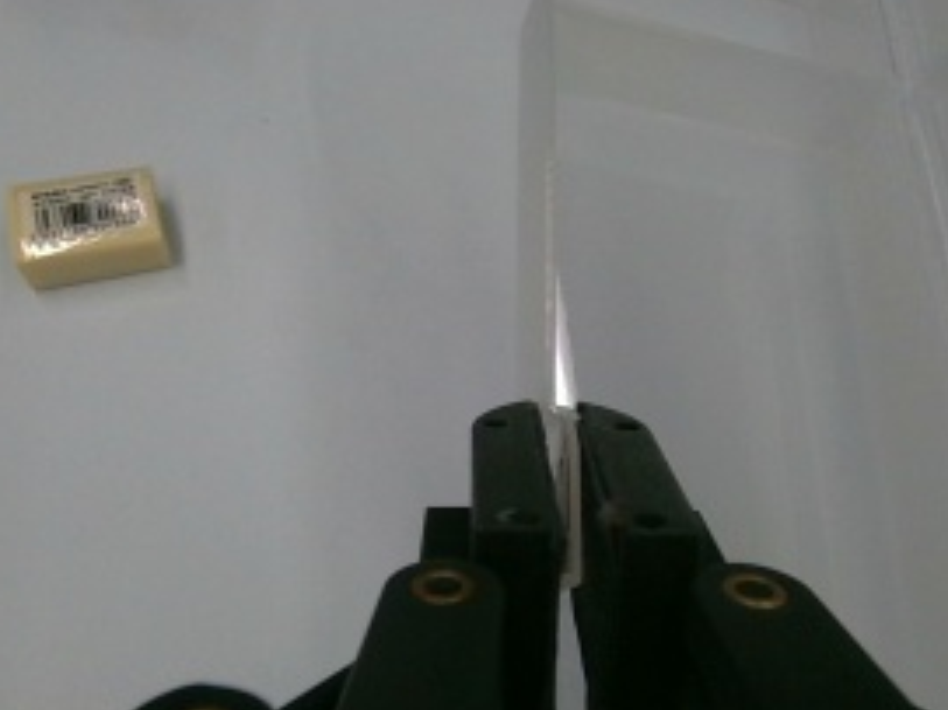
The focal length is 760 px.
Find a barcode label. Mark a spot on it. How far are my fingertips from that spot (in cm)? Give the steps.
Where the fingertips would meet: at (538, 453), depth ≈ 11.2 cm
Barcode label: at (75, 211), depth ≈ 17.7 cm
Ahead = object depth - fingertip depth = 17.7 - 11.2 = 6.5 cm
Right of the fingertips ≈ -10.3 cm
Down from the fingertips ≈ -5.3 cm
Straight-line distance = √(ahead² + right² + down²) = √(6.5² + (-10.3)² + (-5.3)²) = 13.3 cm
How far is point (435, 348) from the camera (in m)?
0.190
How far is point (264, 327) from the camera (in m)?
0.185
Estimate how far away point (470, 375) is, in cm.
18.8
